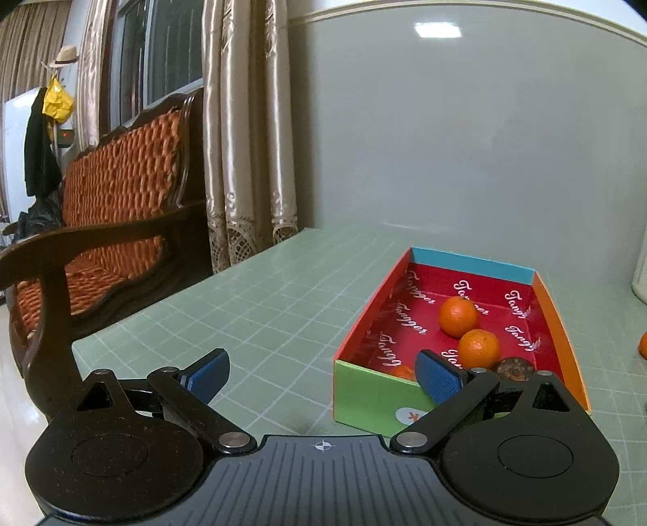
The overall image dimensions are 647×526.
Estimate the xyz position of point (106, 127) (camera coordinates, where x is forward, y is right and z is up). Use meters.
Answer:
(1.264, -1.263, 0.886)

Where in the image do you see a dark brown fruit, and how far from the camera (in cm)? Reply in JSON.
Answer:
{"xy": [515, 370], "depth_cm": 19.2}

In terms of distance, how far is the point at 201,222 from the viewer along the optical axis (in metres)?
0.711

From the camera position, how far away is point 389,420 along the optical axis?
0.169 meters

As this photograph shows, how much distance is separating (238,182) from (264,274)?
0.926 ft

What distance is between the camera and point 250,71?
1.782 feet

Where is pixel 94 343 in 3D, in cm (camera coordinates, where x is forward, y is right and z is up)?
(26.3, -25.4, -7.2)

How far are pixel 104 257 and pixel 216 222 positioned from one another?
0.698m

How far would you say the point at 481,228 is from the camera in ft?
1.734

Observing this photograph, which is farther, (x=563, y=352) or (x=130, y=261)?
(x=130, y=261)

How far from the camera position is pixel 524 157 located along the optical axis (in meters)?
0.435

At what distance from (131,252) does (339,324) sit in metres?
0.797

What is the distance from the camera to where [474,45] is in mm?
394

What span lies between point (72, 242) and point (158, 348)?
37.0 cm

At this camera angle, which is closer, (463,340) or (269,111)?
(463,340)

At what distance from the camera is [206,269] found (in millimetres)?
746

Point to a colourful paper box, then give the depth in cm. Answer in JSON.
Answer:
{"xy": [372, 388], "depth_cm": 16.4}

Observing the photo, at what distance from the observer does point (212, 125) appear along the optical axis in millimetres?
570

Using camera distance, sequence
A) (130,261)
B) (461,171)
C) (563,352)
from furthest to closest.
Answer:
(130,261) > (461,171) > (563,352)
